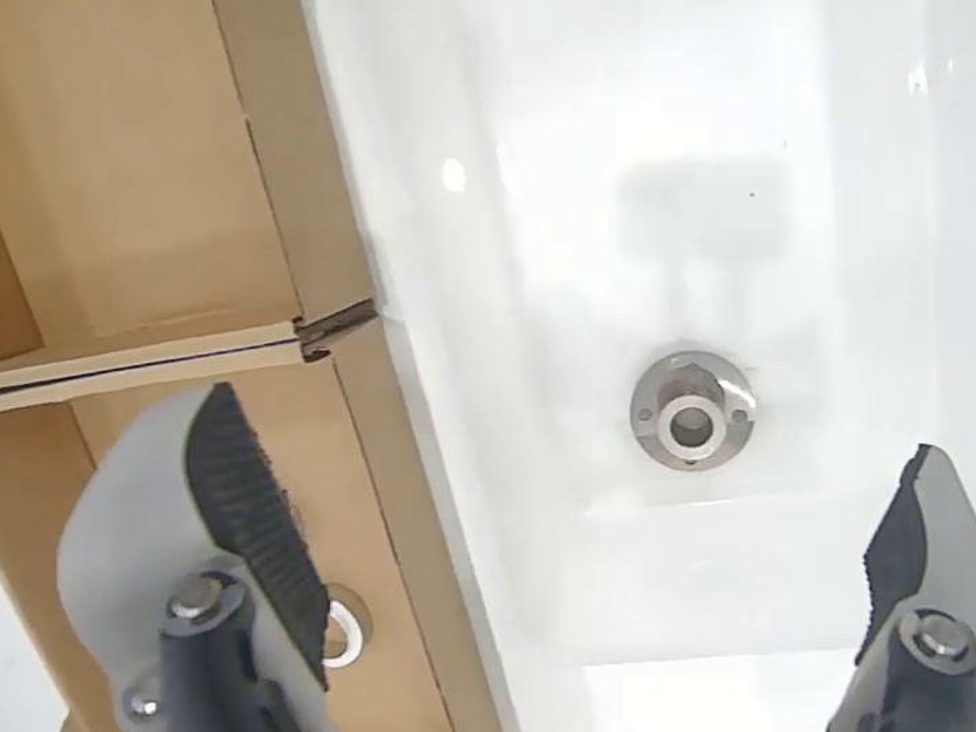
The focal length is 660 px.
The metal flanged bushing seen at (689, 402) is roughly 0.055 m across.
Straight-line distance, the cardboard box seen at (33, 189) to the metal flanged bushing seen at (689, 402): 0.344 m.
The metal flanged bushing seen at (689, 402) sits 0.280 m from the camera.
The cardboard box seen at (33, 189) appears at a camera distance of 0.322 m.
